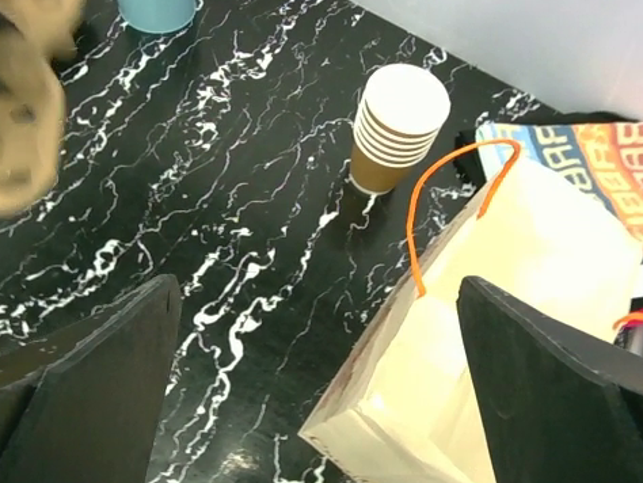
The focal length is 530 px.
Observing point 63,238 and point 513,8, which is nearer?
point 63,238

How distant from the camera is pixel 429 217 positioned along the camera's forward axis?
662mm

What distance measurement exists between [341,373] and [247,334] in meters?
0.114

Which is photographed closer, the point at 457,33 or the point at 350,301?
the point at 350,301

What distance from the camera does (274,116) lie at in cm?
68.9

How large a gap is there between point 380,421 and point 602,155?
1.831ft

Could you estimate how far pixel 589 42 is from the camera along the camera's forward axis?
26.07 inches

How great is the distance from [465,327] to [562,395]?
0.057 metres

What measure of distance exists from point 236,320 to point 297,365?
0.265 ft

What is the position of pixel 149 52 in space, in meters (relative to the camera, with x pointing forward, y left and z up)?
(0.701, 0.231, 0.254)

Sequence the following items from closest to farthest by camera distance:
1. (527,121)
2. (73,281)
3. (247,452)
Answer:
(247,452)
(73,281)
(527,121)

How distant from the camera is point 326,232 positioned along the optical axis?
0.633m

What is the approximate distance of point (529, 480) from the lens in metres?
0.101

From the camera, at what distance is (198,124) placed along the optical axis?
0.667 m

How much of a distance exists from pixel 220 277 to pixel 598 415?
539 mm

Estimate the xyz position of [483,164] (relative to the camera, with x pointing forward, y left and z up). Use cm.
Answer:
(66.6, -20.5, 9.7)

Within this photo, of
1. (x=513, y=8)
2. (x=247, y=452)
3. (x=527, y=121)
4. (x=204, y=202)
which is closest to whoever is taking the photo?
(x=247, y=452)

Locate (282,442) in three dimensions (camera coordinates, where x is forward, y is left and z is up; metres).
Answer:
(0.535, 0.038, -0.199)

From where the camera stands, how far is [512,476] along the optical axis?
110 millimetres

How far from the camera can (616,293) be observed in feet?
1.177

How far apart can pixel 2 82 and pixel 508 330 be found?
0.378 meters

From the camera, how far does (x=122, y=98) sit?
66.7cm

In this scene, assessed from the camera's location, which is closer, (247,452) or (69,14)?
(69,14)
